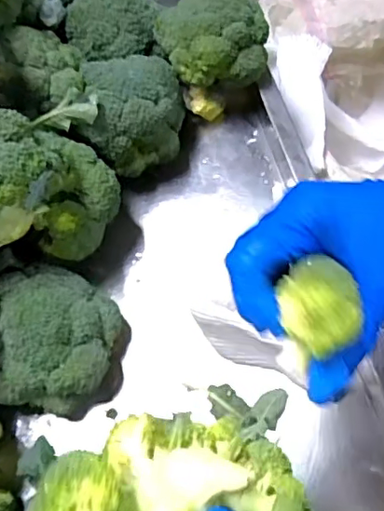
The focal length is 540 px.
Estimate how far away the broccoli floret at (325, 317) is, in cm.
24.7
